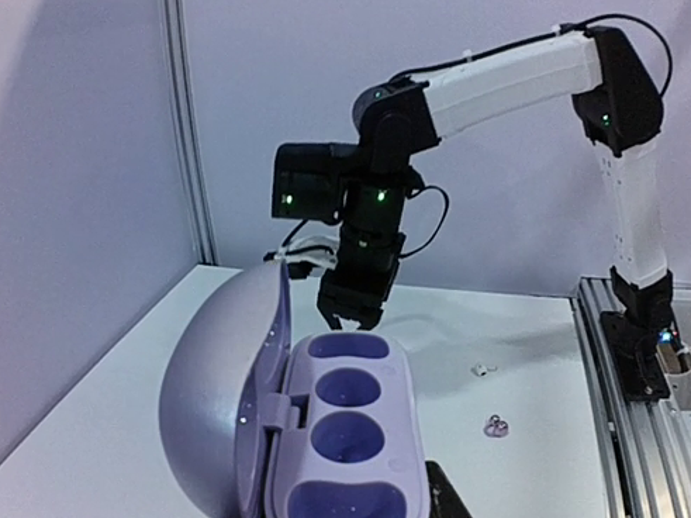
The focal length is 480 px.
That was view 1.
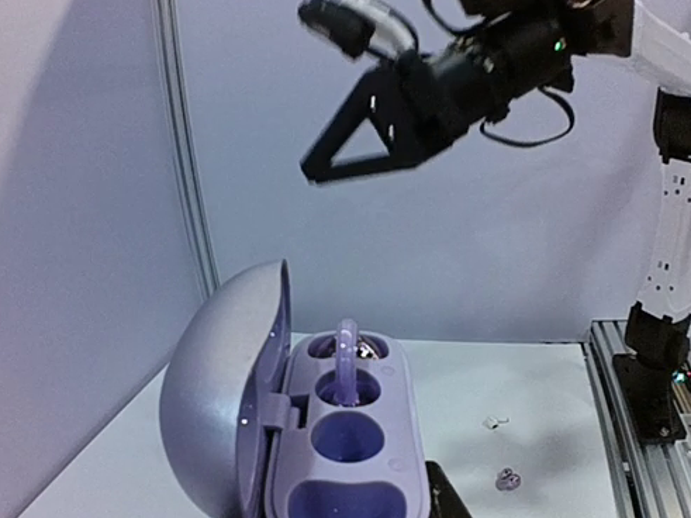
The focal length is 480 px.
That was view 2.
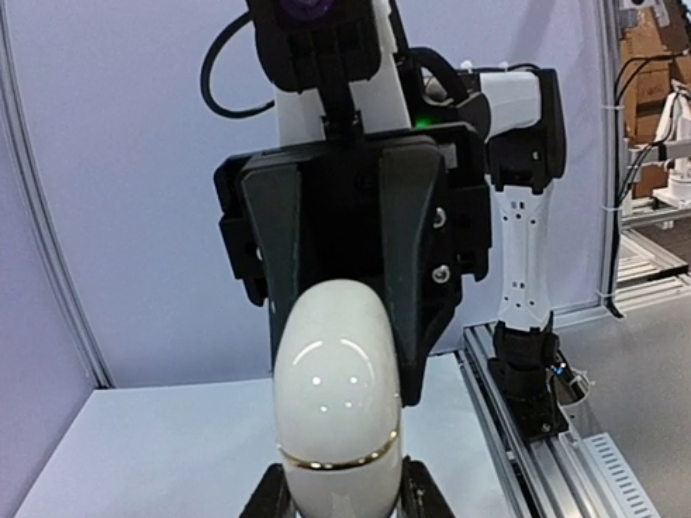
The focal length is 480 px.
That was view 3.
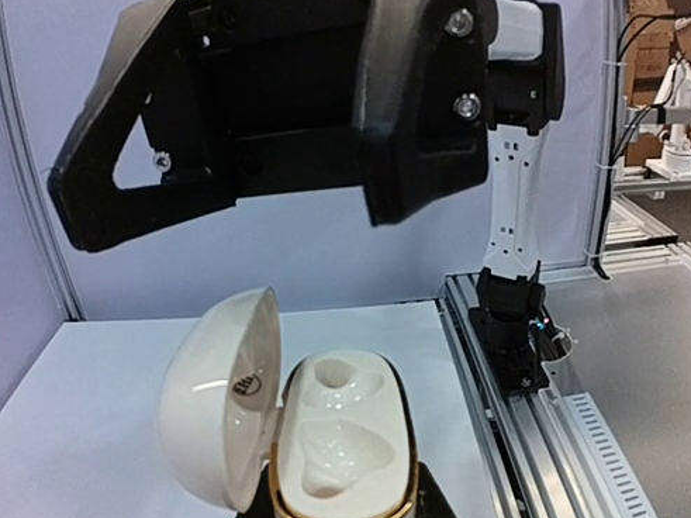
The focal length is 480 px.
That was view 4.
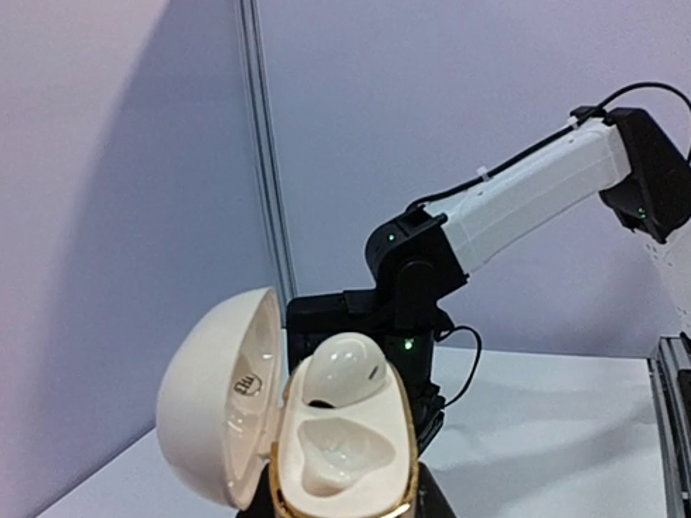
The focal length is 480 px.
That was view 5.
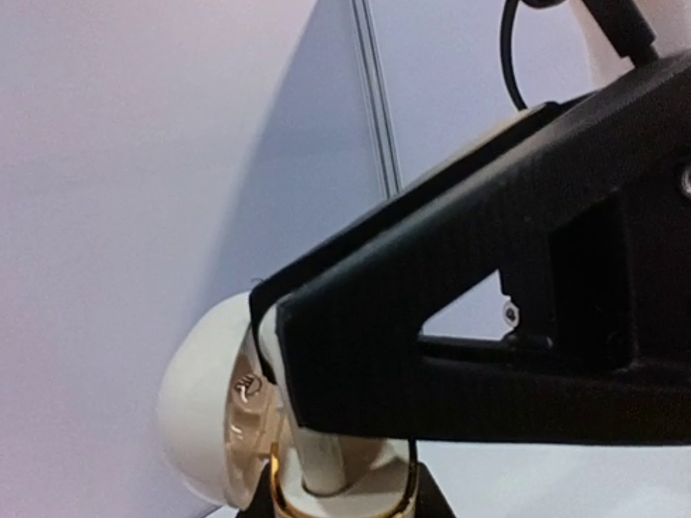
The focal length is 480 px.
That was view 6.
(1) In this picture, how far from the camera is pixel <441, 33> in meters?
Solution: ~0.793 m
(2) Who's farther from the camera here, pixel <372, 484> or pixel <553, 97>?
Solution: pixel <553, 97>
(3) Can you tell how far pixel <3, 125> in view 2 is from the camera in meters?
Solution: ~0.461 m
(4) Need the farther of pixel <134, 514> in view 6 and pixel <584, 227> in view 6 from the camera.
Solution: pixel <134, 514> in view 6
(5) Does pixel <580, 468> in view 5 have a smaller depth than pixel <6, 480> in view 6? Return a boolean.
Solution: false
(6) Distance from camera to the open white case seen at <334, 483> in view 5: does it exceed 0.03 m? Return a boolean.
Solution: true
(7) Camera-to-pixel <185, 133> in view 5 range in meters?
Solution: ~0.721 m
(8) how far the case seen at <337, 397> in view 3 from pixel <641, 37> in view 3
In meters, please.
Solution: ~0.876 m
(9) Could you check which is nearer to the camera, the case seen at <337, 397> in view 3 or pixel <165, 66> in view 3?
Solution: the case seen at <337, 397> in view 3
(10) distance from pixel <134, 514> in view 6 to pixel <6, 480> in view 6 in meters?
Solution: ~0.177 m
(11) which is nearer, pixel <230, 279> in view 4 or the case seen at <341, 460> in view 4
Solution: the case seen at <341, 460> in view 4
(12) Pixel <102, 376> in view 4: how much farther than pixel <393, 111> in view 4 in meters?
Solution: ~0.606 m
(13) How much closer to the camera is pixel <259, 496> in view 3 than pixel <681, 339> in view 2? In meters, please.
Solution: 0.423 m
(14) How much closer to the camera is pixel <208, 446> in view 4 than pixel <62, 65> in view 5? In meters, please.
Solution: 0.436 m
